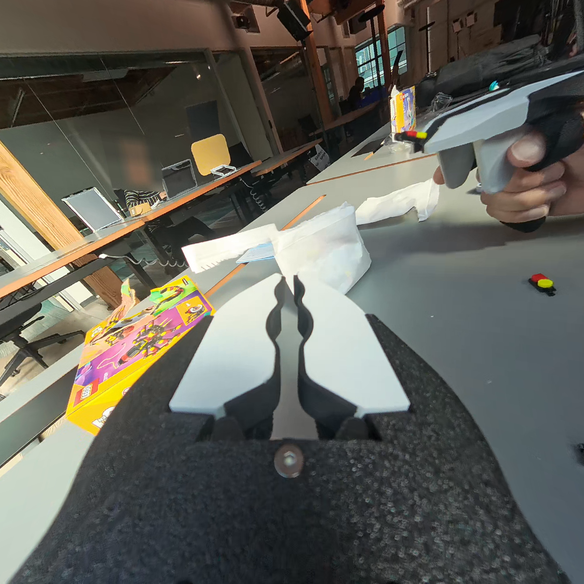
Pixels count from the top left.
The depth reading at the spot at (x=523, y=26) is 10.0 feet.
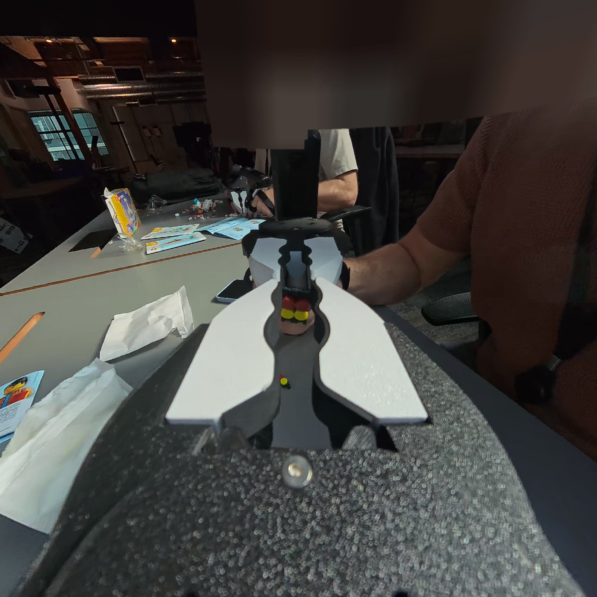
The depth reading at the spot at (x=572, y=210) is 0.7 feet.
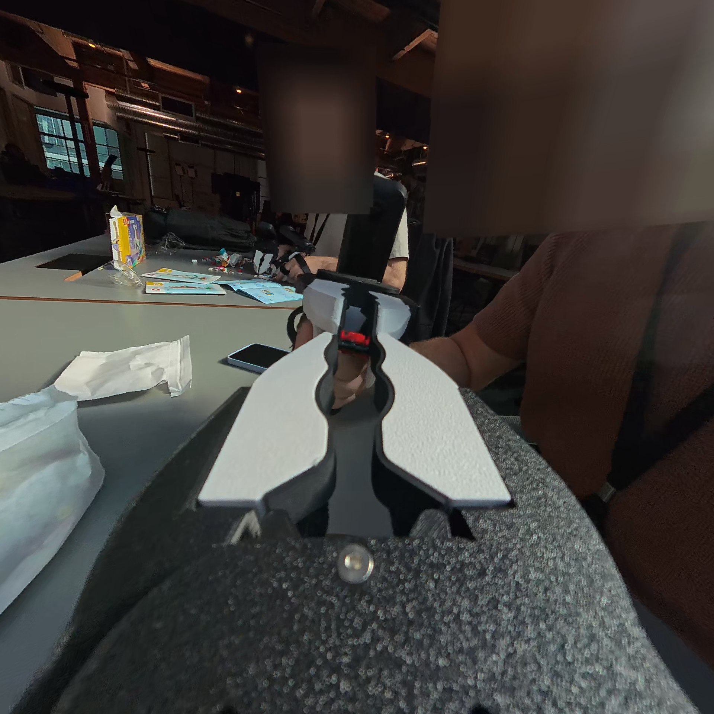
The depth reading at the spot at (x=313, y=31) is 12.4 feet.
